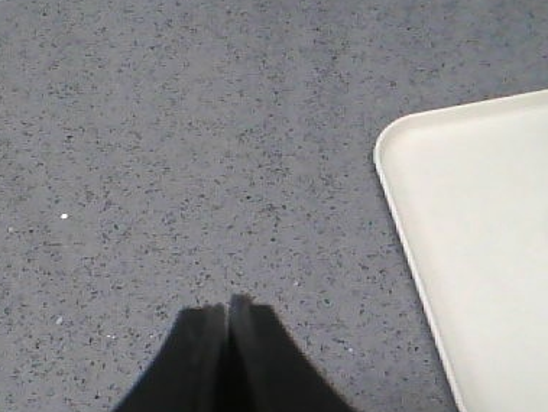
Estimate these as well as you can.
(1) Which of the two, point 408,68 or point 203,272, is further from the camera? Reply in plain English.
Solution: Between point 408,68 and point 203,272, the greater distance from the camera belongs to point 408,68.
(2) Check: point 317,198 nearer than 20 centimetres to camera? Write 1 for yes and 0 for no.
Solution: 0
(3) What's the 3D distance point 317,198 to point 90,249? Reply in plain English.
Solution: Point 317,198 and point 90,249 are 14.9 centimetres apart.
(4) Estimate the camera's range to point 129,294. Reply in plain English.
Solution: Point 129,294 appears at a camera distance of 42.8 centimetres.
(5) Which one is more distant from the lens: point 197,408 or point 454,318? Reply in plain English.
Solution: Given point 197,408 and point 454,318, the farther one from the lens is point 454,318.
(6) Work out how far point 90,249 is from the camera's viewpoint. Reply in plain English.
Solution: The camera sees point 90,249 at a depth of 44.6 centimetres.
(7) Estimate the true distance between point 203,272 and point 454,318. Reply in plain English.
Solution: From point 203,272 to point 454,318 it is 14.8 centimetres.
